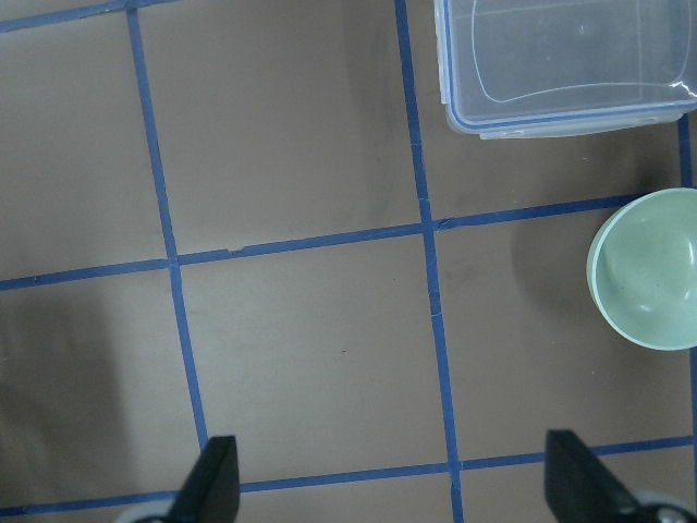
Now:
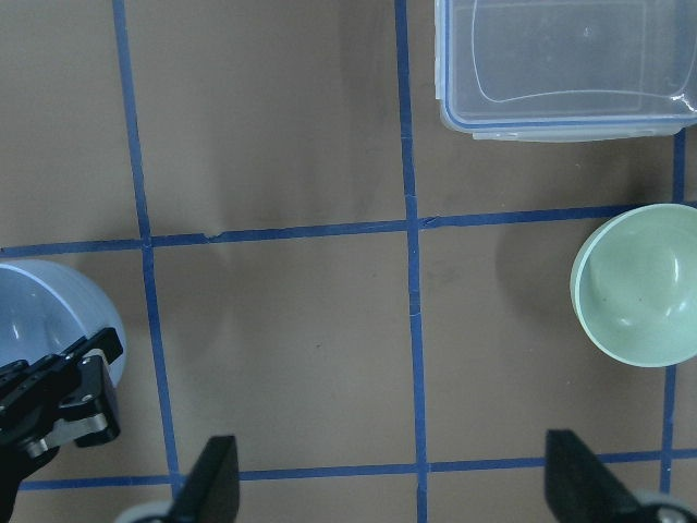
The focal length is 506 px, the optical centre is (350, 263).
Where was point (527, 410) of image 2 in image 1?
[554, 402]
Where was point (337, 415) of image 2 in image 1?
[366, 418]
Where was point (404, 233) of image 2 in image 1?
[420, 236]
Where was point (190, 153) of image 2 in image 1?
[210, 173]
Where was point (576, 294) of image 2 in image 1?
[593, 284]
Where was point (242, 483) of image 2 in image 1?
[277, 491]
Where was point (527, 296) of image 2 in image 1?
[545, 289]
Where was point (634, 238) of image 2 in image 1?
[646, 224]
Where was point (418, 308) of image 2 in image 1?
[439, 308]
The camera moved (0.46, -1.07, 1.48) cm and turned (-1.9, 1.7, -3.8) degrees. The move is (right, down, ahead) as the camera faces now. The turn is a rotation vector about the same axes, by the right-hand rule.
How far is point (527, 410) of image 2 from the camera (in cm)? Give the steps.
Same point in image 1: (554, 402)
Lens distortion: small
Without the rotation = (554, 402) rotated by (1.9, -1.7, 3.8) degrees = (526, 395)
Disparity in y = 395 - 410 = -15 px
Pixels from centre = 395 - 263 = 132 px
Depth = (focal length · move down - pixels from centre · move ahead) / disparity = (506 · (-1.07) - 132 · 1.48) / (-15) = (-541.42 - 195.36) / (-15) = -736.78 / (-15) = 49.1 cm
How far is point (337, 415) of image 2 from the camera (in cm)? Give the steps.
Same point in image 1: (366, 418)
Lens distortion: small
Without the rotation = (366, 418) rotated by (1.9, -1.7, 3.8) degrees = (341, 400)
Disparity in y = 400 - 415 = -15 px
Pixels from centre = 400 - 263 = 137 px
Depth = (focal length · move down - pixels from centre · move ahead) / disparity = (506 · (-1.07) - 137 · 1.48) / (-15) = (-541.42 - 202.76) / (-15) = -744.18 / (-15) = 49.6 cm
